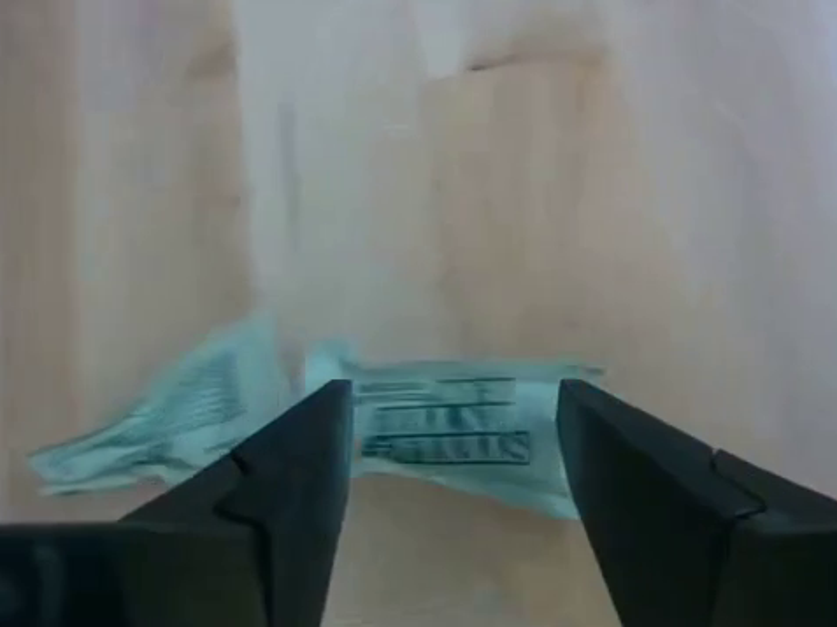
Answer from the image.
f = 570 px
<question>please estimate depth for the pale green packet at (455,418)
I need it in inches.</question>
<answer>Approximately 4.5 inches.</answer>
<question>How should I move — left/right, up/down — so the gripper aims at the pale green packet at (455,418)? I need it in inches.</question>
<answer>Left by 0.1 inches and down by 0.2 inches.</answer>
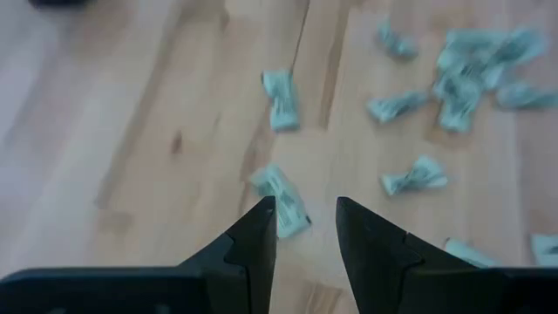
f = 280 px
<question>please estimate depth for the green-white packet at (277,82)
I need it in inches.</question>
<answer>Approximately 10.6 inches.</answer>
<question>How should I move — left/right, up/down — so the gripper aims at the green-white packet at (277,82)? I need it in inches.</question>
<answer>Left by 0.6 inches and up by 1.3 inches.</answer>
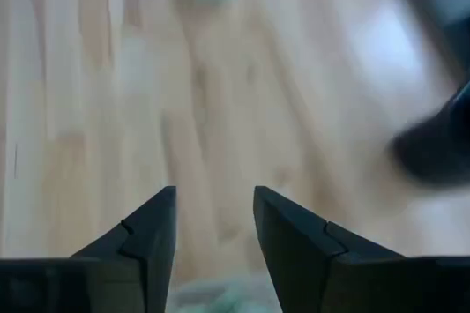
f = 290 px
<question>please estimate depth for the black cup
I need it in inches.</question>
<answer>Approximately 11.5 inches.</answer>
